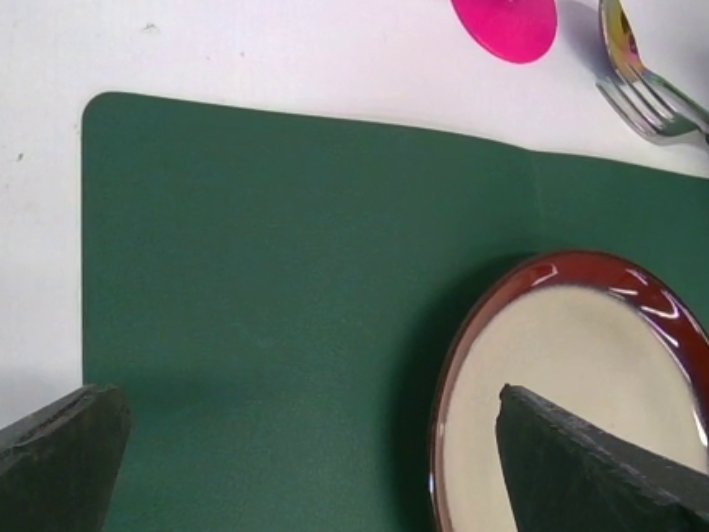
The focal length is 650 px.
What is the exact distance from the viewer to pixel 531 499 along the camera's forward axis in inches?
4.89

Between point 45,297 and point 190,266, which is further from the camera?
point 190,266

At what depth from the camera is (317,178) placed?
28.6 centimetres

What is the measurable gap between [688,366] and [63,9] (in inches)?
13.51

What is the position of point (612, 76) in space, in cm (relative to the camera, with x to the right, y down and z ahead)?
(15.2, -11.1, 40.4)

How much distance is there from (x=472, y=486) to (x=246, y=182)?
160 mm

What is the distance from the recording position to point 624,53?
1.286ft

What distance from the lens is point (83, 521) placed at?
0.117 metres

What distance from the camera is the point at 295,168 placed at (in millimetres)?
282

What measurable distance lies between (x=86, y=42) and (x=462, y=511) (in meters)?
0.243

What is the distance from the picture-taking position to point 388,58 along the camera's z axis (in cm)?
32.3

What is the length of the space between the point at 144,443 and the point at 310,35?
0.641 feet

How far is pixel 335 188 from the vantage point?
0.289m

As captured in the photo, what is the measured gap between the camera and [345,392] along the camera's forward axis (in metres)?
0.267

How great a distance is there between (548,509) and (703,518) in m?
0.044

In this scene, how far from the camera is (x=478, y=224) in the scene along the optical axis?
0.324 metres

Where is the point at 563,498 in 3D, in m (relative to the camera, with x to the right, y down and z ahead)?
(0.035, 0.040, 0.110)

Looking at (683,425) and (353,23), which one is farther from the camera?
(683,425)

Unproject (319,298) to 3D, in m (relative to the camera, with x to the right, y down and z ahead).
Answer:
(-0.015, 0.014, 0.272)

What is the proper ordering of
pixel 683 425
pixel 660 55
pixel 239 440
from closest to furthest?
pixel 239 440 → pixel 683 425 → pixel 660 55

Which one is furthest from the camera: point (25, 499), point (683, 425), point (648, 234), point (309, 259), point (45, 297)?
point (648, 234)

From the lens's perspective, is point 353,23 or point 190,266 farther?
point 353,23

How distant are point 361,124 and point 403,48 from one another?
5.2cm
